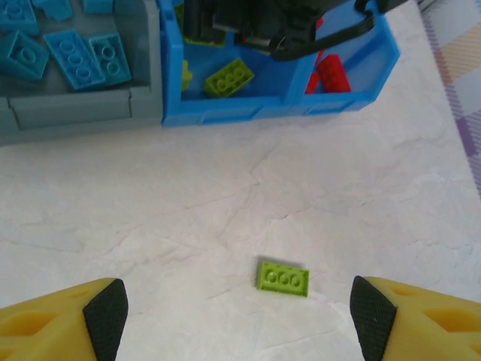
Prompt: In the camera image, the blue brick at (x=76, y=60) is present on which side of the green lego at (x=281, y=278): left or right?
Response: left

Prompt: If image x increased to the left instead, would the x of the green lego at (x=281, y=278) minus the x of the blue brick at (x=76, y=60) be negative or positive?
Response: negative

